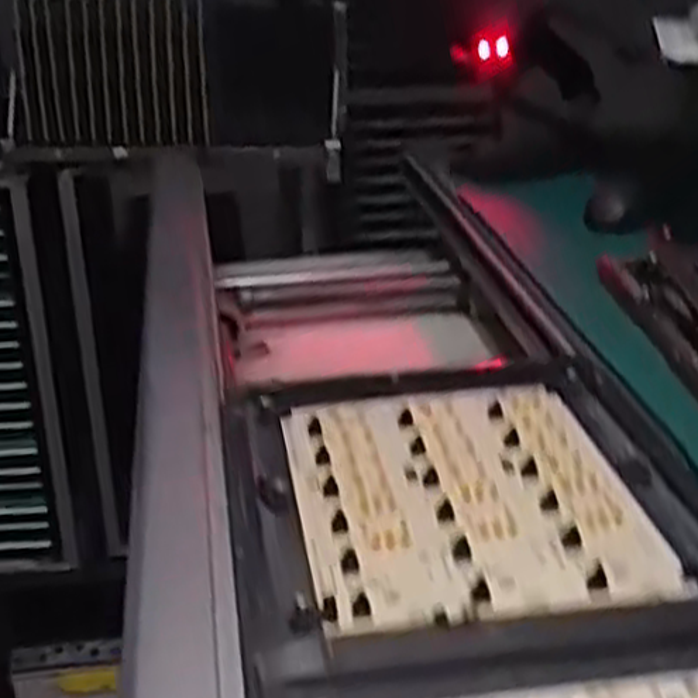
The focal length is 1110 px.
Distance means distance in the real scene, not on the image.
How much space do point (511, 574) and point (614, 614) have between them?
0.049 m

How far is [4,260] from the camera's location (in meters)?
1.291

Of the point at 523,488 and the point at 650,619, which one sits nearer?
the point at 650,619

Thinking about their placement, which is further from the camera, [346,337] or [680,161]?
[346,337]

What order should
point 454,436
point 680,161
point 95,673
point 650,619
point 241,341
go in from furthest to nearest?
point 95,673, point 241,341, point 680,161, point 454,436, point 650,619

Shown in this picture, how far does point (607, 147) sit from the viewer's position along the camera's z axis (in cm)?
129.4

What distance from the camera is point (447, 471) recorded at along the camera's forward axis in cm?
59.1

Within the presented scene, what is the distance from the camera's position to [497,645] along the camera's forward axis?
0.456m

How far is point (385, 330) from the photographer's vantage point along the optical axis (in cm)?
108.8

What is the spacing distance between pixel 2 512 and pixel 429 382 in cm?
96.9

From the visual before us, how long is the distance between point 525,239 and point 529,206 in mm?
31

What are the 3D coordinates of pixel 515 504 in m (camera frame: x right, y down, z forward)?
(0.085, 0.079, 0.564)

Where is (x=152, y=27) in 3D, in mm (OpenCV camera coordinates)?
(-247, -405, 1412)

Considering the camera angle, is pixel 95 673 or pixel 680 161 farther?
pixel 95 673

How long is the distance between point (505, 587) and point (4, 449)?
108.4 centimetres

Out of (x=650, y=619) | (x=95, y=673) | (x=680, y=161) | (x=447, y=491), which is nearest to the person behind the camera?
(x=650, y=619)

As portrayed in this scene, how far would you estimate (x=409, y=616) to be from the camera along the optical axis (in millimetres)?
476

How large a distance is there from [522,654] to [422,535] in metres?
0.097

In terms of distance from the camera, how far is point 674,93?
49.56 inches

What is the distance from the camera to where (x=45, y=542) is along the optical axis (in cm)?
149.9

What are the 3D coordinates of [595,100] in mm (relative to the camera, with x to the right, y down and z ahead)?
(266, -267, 1216)

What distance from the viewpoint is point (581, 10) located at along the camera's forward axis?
110.4 centimetres

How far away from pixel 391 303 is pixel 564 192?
20.4 centimetres
